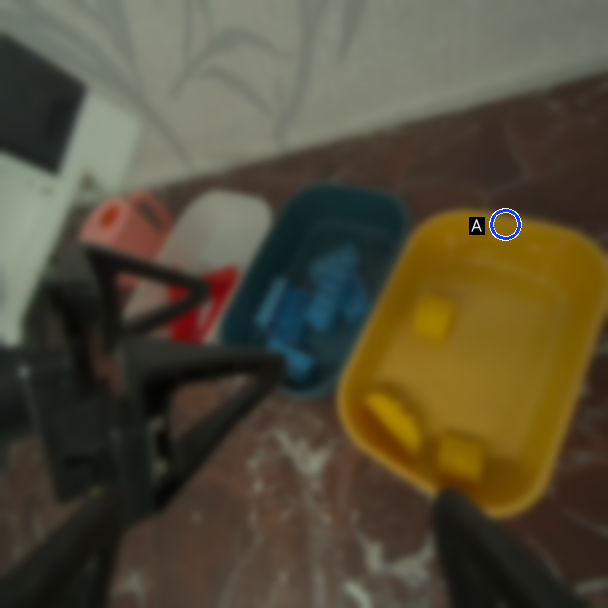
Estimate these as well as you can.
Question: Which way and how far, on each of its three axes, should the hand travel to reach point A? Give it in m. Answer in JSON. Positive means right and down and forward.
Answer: {"right_m": 0.229, "down_m": -0.005, "forward_m": 0.267}

